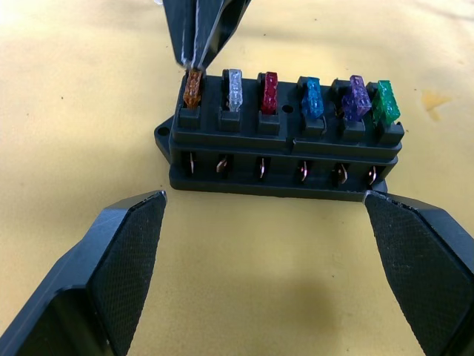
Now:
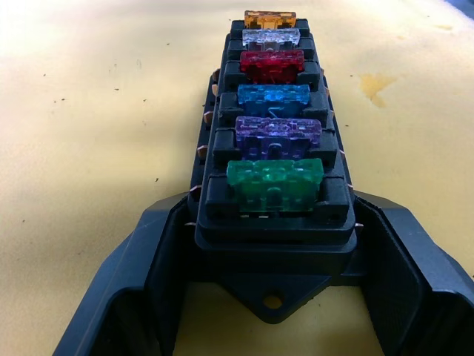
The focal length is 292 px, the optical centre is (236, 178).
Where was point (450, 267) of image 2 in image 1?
on the gripper
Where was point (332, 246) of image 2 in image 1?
on the gripper
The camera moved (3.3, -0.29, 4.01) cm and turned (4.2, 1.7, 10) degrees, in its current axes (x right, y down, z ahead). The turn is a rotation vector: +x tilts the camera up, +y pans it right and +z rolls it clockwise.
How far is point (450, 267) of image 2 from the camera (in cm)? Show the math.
Same point in image 1: it moves with the camera, so can't triangulate
Depth by eye ≈ 5.9 cm
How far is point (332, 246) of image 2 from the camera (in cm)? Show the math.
Same point in image 1: it moves with the camera, so can't triangulate
Depth by eye ≈ 6.9 cm
